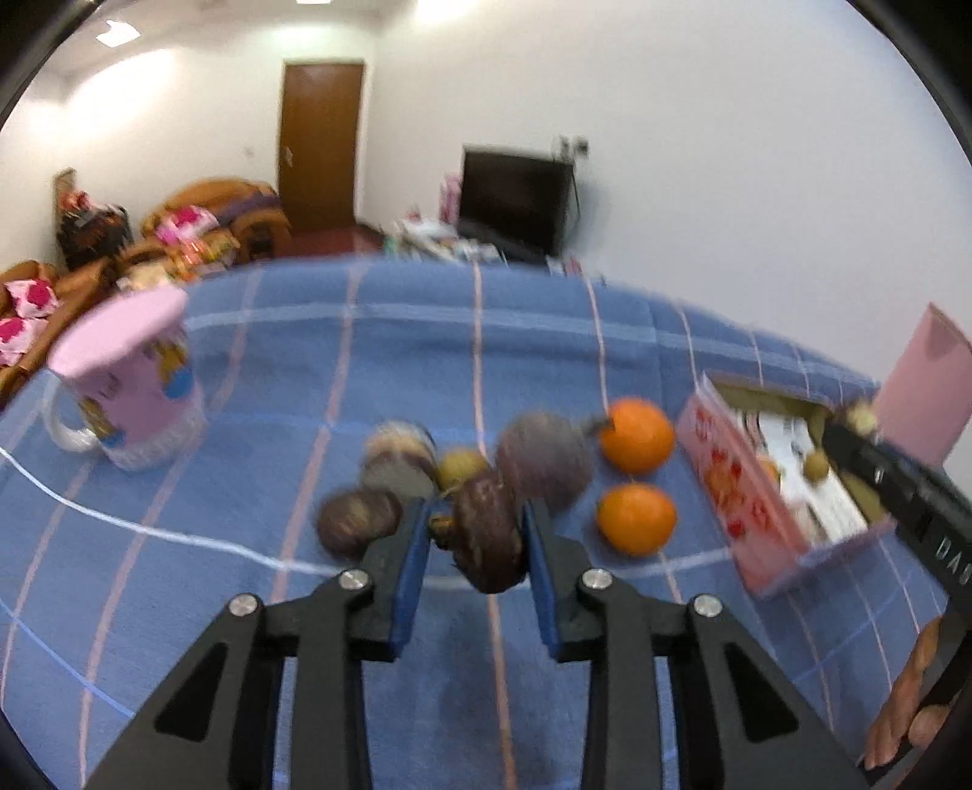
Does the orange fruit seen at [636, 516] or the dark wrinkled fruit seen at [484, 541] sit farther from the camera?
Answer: the orange fruit
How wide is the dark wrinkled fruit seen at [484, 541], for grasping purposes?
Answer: 2.0cm
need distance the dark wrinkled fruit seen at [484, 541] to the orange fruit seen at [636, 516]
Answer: 9.1cm
